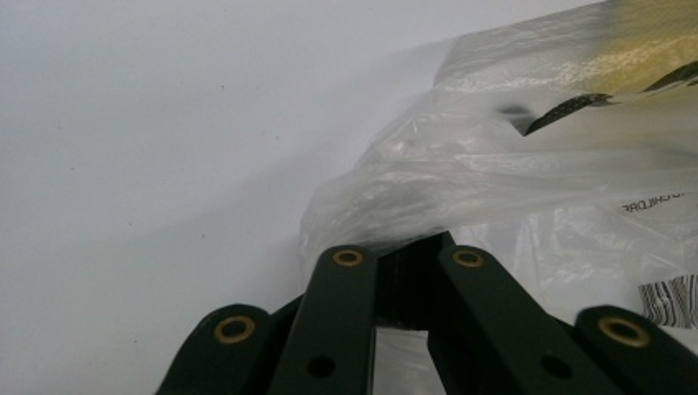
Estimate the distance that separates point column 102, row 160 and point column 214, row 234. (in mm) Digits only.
40

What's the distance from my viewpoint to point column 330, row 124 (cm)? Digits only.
12.6

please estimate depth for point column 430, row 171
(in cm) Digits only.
10.7

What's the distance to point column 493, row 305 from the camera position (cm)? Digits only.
6.0

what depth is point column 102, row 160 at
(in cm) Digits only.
10.4

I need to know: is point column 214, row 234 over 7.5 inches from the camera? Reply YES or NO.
NO

